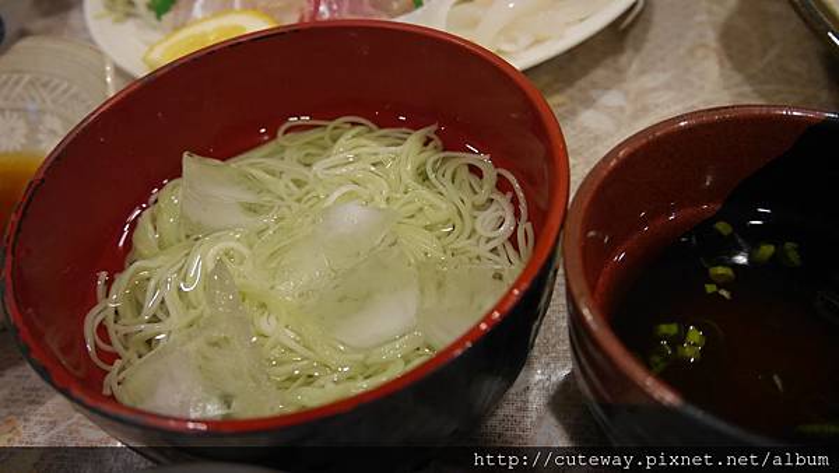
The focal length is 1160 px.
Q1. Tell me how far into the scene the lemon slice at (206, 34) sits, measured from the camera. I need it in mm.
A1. 428 mm.

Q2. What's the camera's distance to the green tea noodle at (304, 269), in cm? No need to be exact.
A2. 32 cm.

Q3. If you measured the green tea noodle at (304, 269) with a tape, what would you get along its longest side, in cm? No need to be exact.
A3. 13 cm.

